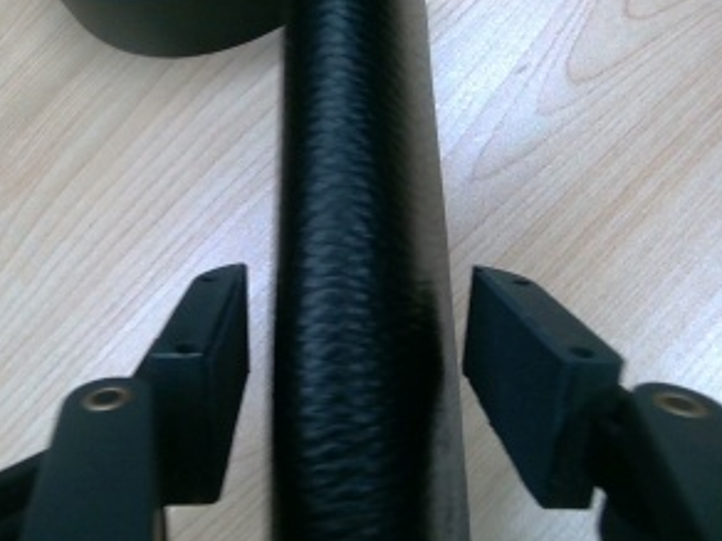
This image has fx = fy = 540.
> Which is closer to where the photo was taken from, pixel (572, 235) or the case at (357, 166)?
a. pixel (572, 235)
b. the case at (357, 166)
b
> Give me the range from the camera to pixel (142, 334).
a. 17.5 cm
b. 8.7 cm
a
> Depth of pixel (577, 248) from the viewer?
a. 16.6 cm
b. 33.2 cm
a
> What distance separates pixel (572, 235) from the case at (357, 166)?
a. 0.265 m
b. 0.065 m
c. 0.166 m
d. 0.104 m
d
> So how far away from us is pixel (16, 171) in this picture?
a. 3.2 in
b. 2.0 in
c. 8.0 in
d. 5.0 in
c
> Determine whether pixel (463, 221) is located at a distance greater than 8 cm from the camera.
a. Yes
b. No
a
